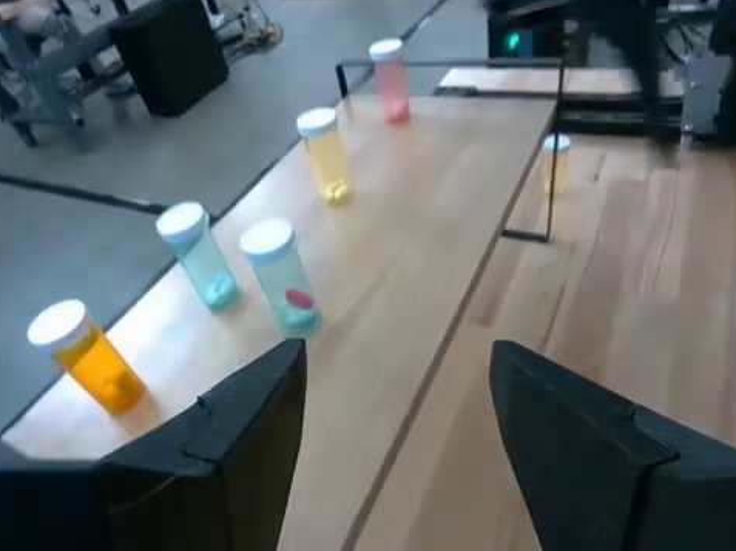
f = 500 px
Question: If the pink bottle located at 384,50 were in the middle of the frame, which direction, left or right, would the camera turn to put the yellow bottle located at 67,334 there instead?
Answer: Left.

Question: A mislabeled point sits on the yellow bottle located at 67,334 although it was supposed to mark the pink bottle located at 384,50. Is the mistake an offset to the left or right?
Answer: Left.

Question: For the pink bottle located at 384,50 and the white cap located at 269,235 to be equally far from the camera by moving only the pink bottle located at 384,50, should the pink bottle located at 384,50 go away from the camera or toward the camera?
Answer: Toward the camera.

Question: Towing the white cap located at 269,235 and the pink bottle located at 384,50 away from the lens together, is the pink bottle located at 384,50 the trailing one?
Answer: No.

